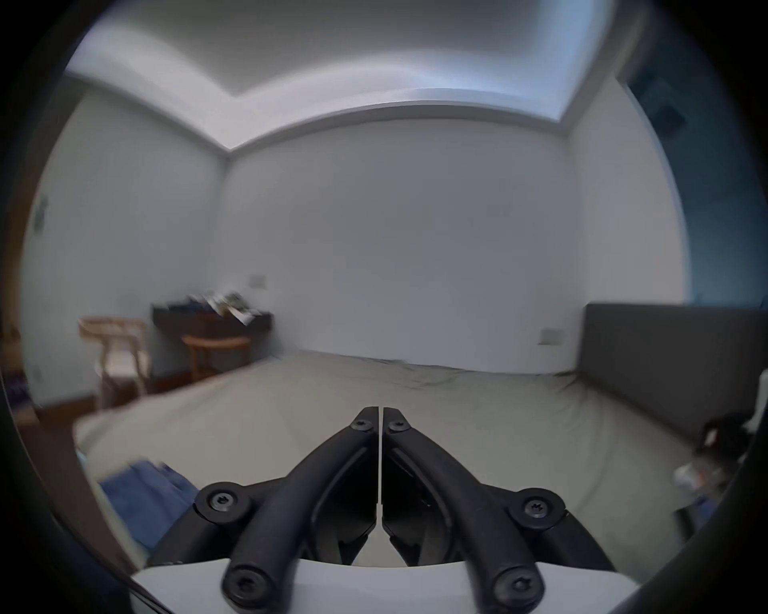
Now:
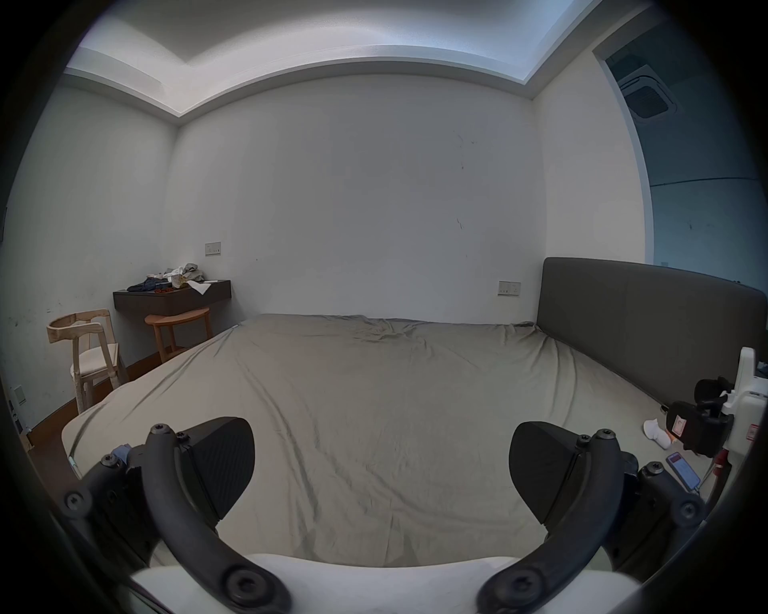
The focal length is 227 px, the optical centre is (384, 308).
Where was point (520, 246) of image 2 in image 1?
[560, 292]
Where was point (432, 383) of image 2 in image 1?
[473, 435]
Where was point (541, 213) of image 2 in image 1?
[581, 257]
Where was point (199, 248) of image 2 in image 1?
[243, 278]
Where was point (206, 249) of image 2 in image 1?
[250, 281]
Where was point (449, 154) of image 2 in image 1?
[491, 200]
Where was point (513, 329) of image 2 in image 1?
[553, 379]
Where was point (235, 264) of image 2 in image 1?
[278, 299]
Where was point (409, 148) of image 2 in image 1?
[453, 195]
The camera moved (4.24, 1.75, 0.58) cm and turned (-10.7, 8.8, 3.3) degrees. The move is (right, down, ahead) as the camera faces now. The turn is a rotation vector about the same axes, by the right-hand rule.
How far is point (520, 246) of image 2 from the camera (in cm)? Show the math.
In image 1: (560, 292)
Lens distortion: too large to triangulate
Estimated depth ≈ 134.7 cm
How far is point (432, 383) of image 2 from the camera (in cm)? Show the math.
In image 1: (473, 435)
Lens distortion: too large to triangulate
Estimated depth ≈ 72.8 cm
